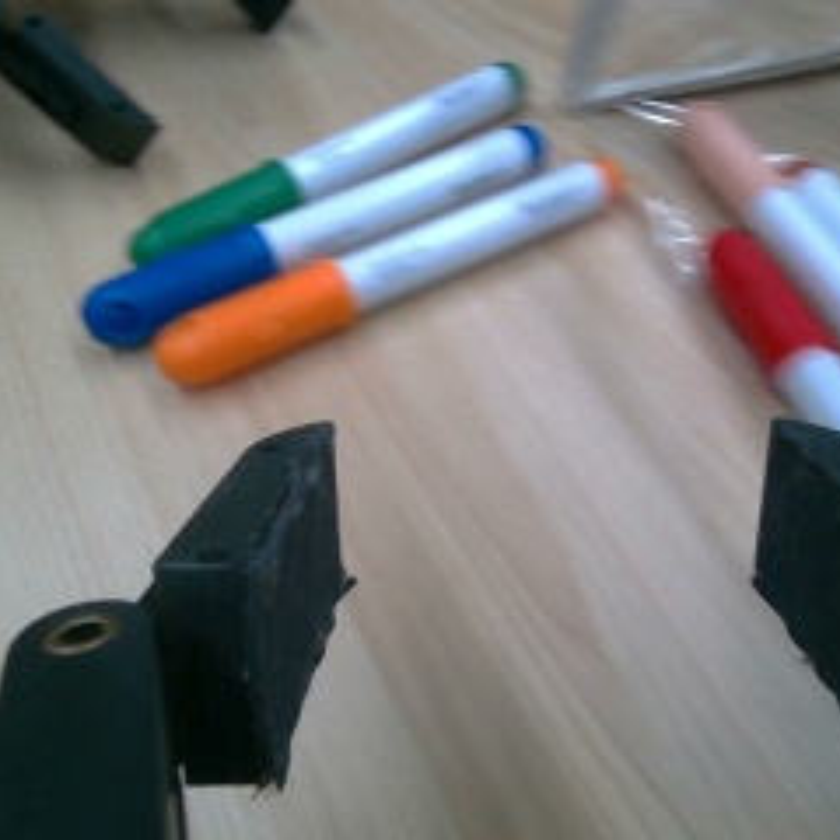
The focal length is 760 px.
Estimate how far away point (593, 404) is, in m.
0.18
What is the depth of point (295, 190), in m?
0.20
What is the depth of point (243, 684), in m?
0.07
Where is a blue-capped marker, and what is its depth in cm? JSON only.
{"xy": [323, 229], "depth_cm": 19.6}
